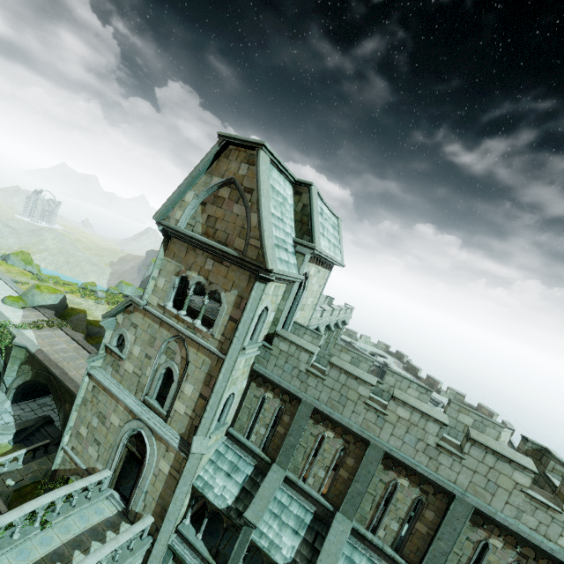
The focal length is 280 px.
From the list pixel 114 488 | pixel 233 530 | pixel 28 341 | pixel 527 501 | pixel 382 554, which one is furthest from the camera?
pixel 28 341

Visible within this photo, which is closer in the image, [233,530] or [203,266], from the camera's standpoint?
[203,266]

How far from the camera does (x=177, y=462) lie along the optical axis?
40.0 ft

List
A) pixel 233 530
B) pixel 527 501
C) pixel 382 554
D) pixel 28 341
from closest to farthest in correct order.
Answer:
pixel 527 501
pixel 382 554
pixel 233 530
pixel 28 341

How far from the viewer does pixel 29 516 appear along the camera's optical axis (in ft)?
36.4

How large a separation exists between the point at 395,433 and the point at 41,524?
14.2 meters

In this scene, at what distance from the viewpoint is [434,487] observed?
10602mm

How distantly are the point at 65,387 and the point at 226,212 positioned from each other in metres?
17.6

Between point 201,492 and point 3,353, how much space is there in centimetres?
2148

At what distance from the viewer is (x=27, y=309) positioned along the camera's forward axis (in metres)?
27.0

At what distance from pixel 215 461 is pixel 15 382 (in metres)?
19.2

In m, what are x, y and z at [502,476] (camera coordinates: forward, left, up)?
(9.70, -7.59, -6.68)

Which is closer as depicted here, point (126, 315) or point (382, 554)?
point (382, 554)

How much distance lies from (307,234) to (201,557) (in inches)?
621

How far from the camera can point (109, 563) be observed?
1078cm

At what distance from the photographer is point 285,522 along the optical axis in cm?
1209

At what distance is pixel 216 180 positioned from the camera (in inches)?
484

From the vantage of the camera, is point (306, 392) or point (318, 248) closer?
point (306, 392)

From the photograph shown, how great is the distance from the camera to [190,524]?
13.7 meters

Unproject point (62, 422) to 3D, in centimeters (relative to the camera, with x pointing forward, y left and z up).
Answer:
(1919, 1496, -956)

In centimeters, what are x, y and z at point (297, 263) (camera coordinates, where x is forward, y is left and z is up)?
(1367, -75, 88)

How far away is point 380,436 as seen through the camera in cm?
1134

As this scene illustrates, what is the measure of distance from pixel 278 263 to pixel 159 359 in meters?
7.43
